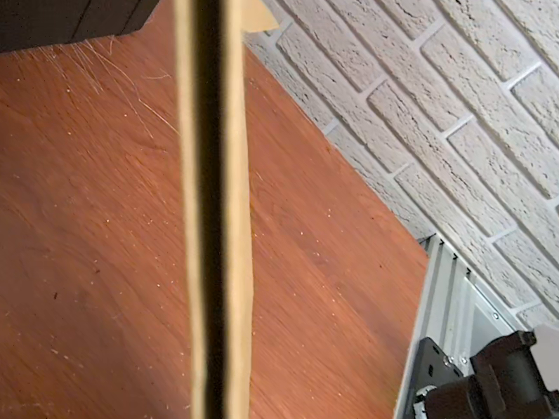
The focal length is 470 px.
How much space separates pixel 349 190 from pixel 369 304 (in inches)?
6.15

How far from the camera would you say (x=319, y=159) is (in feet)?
2.05

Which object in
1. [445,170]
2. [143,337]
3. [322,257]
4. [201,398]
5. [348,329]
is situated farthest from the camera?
[445,170]

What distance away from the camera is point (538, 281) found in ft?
2.37

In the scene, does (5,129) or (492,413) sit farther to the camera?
(492,413)

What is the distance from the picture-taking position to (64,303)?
0.30 metres

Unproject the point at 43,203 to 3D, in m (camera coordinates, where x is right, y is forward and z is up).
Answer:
(-0.174, 0.330, 0.004)

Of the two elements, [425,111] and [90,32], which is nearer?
[90,32]

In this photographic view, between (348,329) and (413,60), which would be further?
(413,60)

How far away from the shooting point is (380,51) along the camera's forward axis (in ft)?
2.16

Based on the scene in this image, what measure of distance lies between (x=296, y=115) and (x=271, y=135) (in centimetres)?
8.0

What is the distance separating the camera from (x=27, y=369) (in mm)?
268

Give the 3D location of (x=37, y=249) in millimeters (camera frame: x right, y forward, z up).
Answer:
(-169, 310, -26)

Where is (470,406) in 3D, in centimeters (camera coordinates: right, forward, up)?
(16.8, 44.5, -16.6)

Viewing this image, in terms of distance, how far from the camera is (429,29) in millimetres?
628

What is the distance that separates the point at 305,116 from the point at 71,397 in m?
0.47

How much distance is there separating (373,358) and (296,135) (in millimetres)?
273

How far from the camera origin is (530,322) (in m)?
0.76

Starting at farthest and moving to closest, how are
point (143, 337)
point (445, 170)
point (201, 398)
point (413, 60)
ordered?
point (445, 170) > point (413, 60) > point (143, 337) > point (201, 398)

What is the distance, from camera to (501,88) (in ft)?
2.07

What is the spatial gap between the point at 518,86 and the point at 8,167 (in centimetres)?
58.1

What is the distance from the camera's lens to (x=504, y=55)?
0.61 meters

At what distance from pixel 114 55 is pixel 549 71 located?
0.50 m
